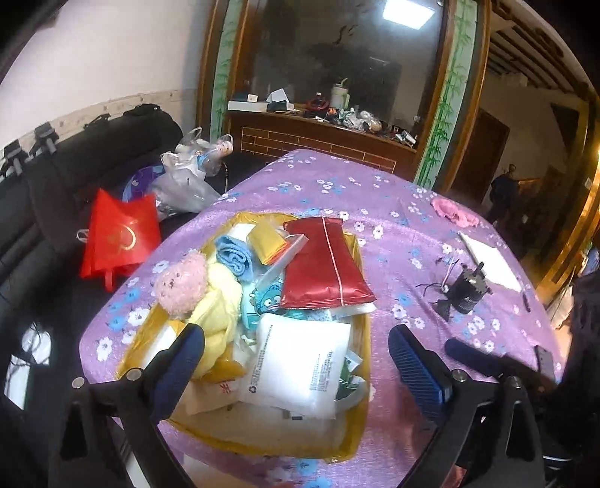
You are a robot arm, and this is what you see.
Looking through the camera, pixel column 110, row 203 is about 573 millimetres away.
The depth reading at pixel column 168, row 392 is 65 millimetres.
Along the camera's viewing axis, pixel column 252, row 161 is 1340 millimetres out.
